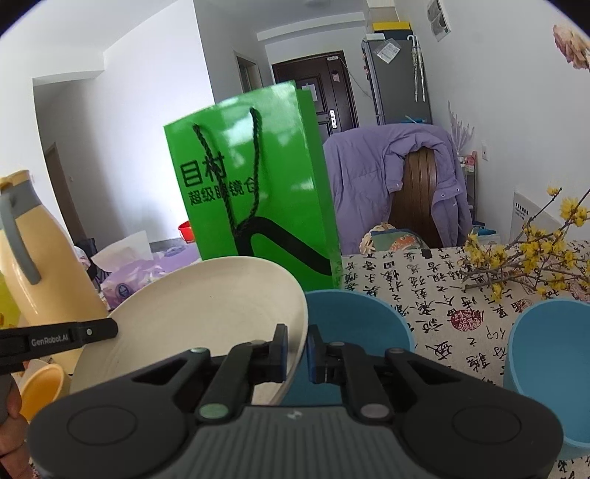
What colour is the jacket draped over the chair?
The jacket draped over the chair is purple.
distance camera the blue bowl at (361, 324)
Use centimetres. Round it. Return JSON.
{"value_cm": 23}
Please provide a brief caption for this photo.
A gripper holding a plate above a dining table
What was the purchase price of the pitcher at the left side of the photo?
The photo cannot show its price.
